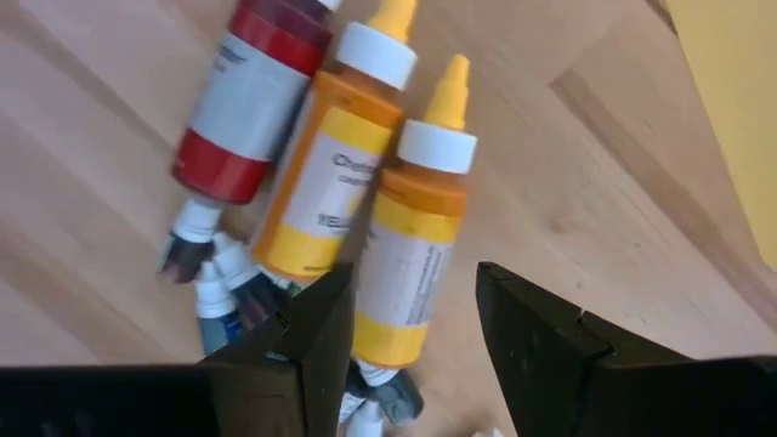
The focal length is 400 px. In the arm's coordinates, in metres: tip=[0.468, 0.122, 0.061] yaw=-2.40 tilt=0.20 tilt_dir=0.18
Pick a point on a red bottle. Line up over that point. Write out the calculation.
Red bottle: at (279, 35)
Where the gripper would land: (431, 244)
Gap right in the picture ≈ -0.053 m
Gap up in the picture ≈ 0.071 m
Picture right, in the arm's axes = (cos(yaw), sin(yaw)) = (cos(-2.40), sin(-2.40)) = (-0.737, -0.675)
Picture up, in the arm's axes = (-sin(yaw), cos(yaw)) = (0.675, -0.737)
Move = gap right × picture right + gap up × picture up = -0.053 × (-0.737, -0.675) + 0.071 × (0.675, -0.737) = (0.087, -0.017) m
New position = tip + move = (0.468, 0.122) + (0.087, -0.017) = (0.555, 0.105) m
Distance to move = √(0.087² + (-0.017)²) = 0.089 m
Lined up before the move (within 0.02 m)? 0.089 ≥ 0.02, so no
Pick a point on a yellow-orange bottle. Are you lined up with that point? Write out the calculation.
Yellow-orange bottle: at (421, 192)
Where the gripper would land: (431, 244)
Gap right in the picture ≈ -0.004 m
Gap up in the picture ≈ 0.019 m
Picture right, in the arm's axes = (cos(yaw), sin(yaw)) = (cos(-2.40), sin(-2.40)) = (-0.737, -0.675)
Picture up, in the arm's axes = (-sin(yaw), cos(yaw)) = (0.675, -0.737)
Move = gap right × picture right + gap up × picture up = -0.004 × (-0.737, -0.675) + 0.019 × (0.675, -0.737) = (0.016, -0.011) m
New position = tip + move = (0.468, 0.122) + (0.016, -0.011) = (0.484, 0.111) m
Distance to move = √(0.016² + (-0.011)²) = 0.019 m
Lined up (within 0.02 m)? 0.019 < 0.02, so yes
